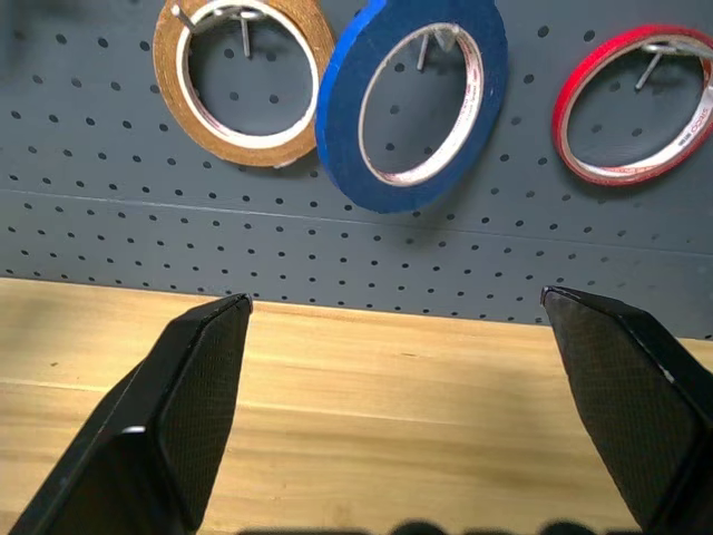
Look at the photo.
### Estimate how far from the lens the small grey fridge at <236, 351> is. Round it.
no small grey fridge in this image

### what is distance of the surface at <191, 329> to the camera
Round it.
about 3 in

### At which pixel can you see the dark grey pegboard, and how far away, in inches?
<468, 246>, 12 in

### I'd like the distance from the camera to the surface at <261, 518>. Round it.
about 10 in

